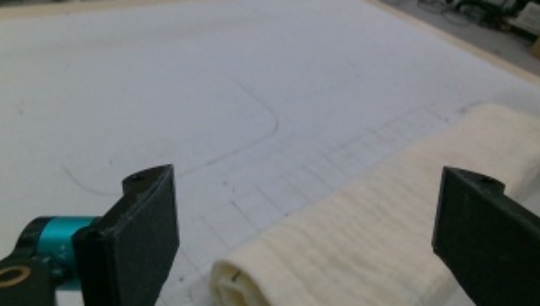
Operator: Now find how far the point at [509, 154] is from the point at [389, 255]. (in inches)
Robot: 5.4 in
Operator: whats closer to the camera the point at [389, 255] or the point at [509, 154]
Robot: the point at [389, 255]
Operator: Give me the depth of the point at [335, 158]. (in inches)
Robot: 10.0 in
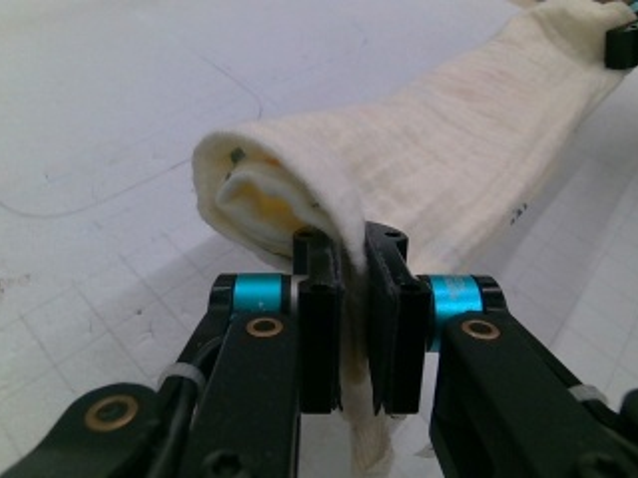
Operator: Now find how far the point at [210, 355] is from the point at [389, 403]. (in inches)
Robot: 1.4 in
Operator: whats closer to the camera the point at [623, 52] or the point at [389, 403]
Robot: the point at [389, 403]
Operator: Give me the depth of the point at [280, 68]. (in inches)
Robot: 11.0 in
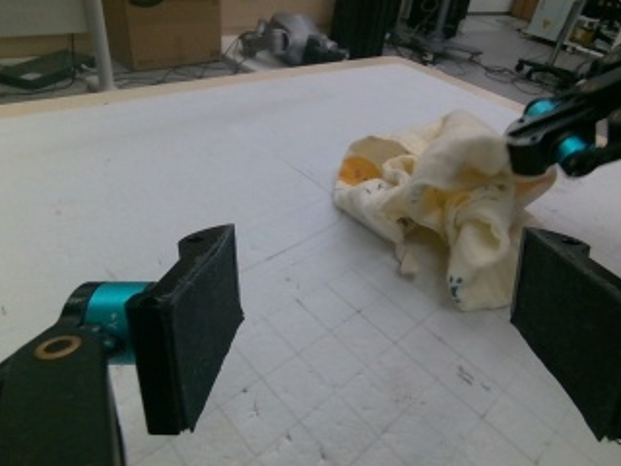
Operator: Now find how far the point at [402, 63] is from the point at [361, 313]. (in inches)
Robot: 20.5 in
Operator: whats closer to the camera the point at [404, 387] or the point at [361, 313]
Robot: the point at [404, 387]
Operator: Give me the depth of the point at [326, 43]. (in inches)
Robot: 93.4 in
